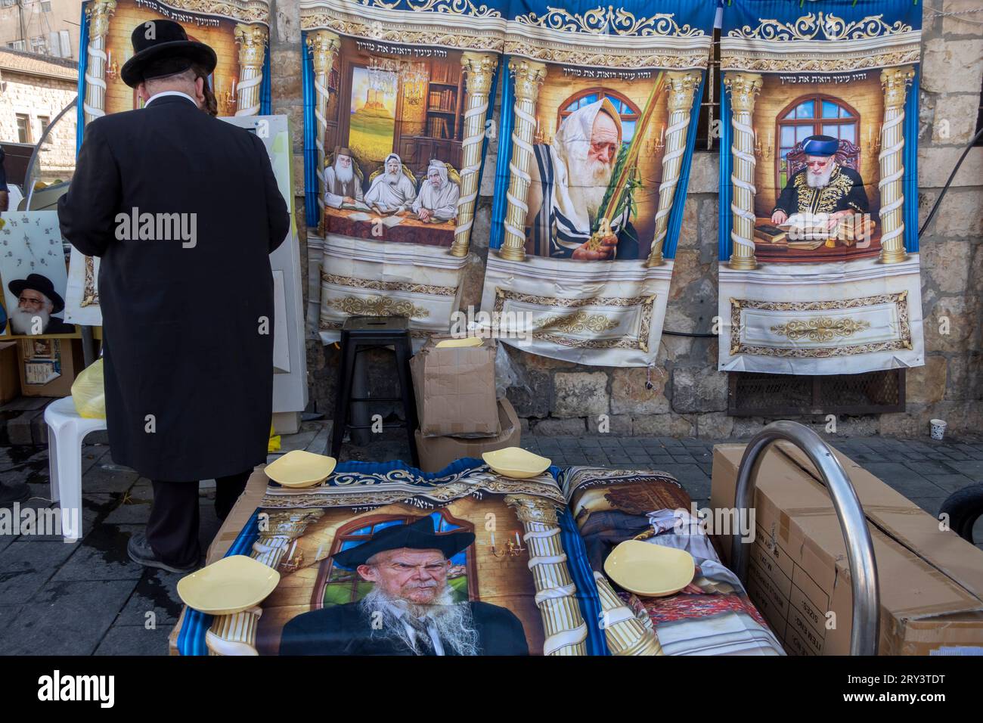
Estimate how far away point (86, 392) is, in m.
3.041
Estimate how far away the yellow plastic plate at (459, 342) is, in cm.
369.5
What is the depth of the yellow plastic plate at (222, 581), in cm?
168.0
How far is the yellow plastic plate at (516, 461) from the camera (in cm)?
242.6
